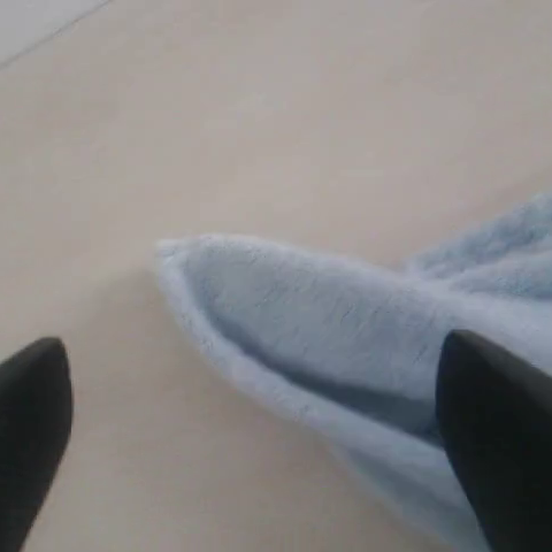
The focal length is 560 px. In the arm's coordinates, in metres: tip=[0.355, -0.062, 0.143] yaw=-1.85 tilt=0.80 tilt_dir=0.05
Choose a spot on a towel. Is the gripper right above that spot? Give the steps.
Towel: pixel (330, 339)
Going straight down, the gripper lands at: (368, 446)
Gap right in the image ≈ -0.006 m
Gap up in the image ≈ 0.039 m
Image right, in the arm's axes = (cos(yaw), sin(yaw)) = (cos(-1.85), sin(-1.85)) = (-0.276, -0.961)
Image up, in the arm's axes = (-sin(yaw), cos(yaw)) = (0.961, -0.276)
Move = gap right × image right + gap up × image up = -0.006 × (-0.276, -0.961) + 0.039 × (0.961, -0.276) = (0.039, -0.005) m
New position = tip + move = (0.355, -0.062) + (0.039, -0.005) = (0.394, -0.067) m
Length of the move = √(0.039² + (-0.005)²) = 0.039 m
Lined up (within 0.02 m)? 0.039 ≥ 0.02, so no
